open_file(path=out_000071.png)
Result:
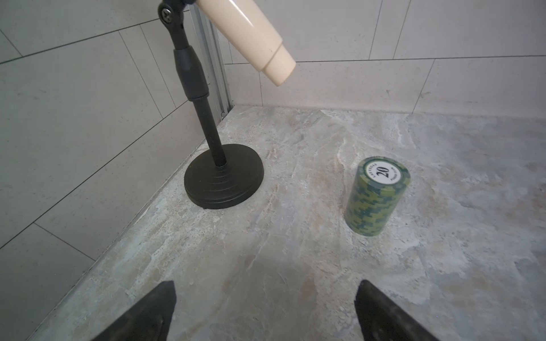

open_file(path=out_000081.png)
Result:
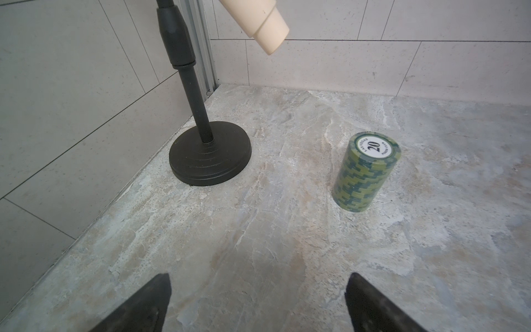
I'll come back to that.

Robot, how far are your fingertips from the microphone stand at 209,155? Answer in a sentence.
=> From the fingertips, the distance to the microphone stand at 209,155 comes to 0.175 m.
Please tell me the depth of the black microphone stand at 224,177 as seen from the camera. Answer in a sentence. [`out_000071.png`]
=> The camera sees the black microphone stand at 224,177 at a depth of 0.256 m.
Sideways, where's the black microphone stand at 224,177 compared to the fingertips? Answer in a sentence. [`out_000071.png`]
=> To line the gripper up with the black microphone stand at 224,177, it needs to move 0.055 m left.
